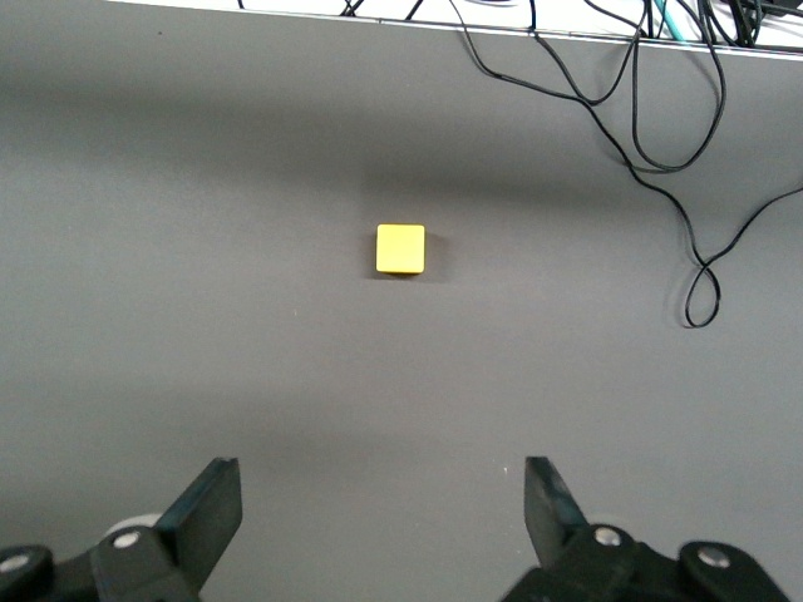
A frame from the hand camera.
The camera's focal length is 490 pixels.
### Judging by the image, how wide do you think the yellow block at (399, 241) is?
approx. 5.1cm

### What's the camera depth reading for the yellow block at (399, 241)?
approx. 52.1cm

